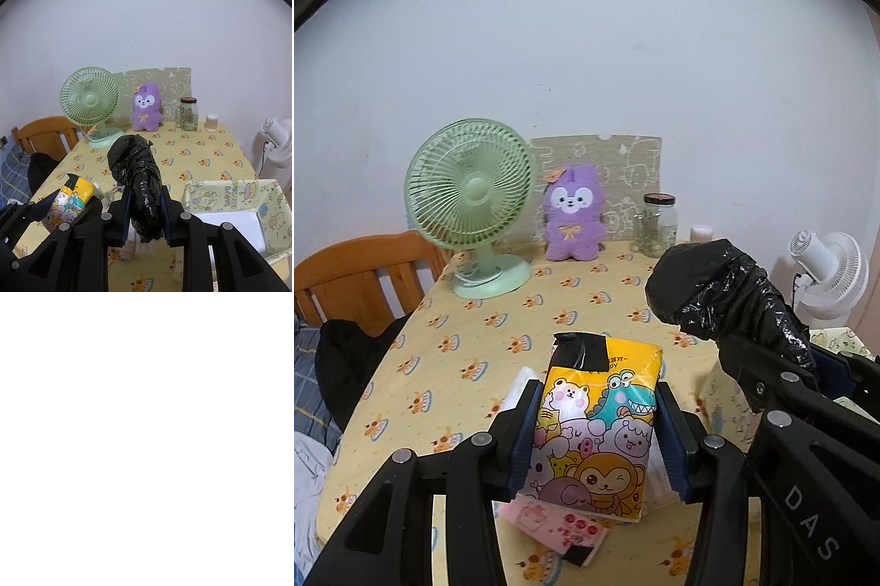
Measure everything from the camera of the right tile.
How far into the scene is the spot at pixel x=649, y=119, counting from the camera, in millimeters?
565 millimeters

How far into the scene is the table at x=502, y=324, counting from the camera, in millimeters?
426 millimeters

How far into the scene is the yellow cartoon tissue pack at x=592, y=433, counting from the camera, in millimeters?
91 millimeters

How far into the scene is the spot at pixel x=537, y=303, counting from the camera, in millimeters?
477 millimeters

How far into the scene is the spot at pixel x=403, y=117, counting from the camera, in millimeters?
490 millimeters

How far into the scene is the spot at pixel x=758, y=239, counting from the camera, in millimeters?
732 millimeters

